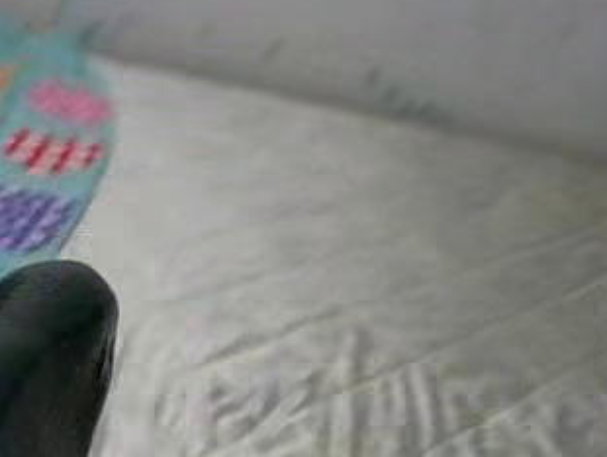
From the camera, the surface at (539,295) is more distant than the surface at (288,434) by 0.287m.
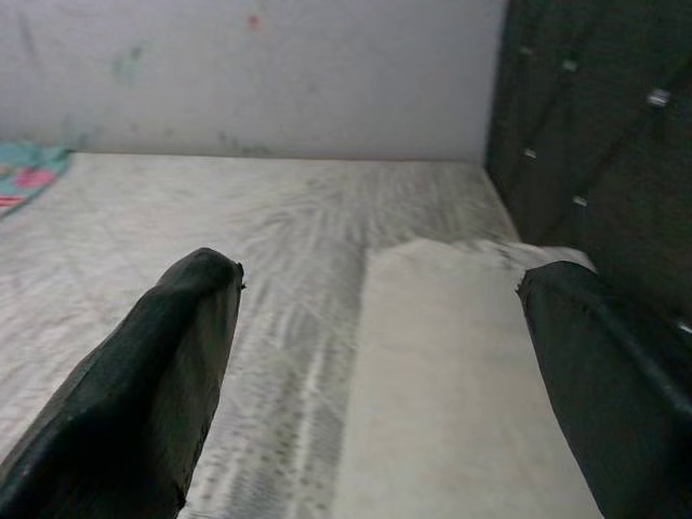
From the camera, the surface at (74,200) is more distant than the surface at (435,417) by 0.726m.
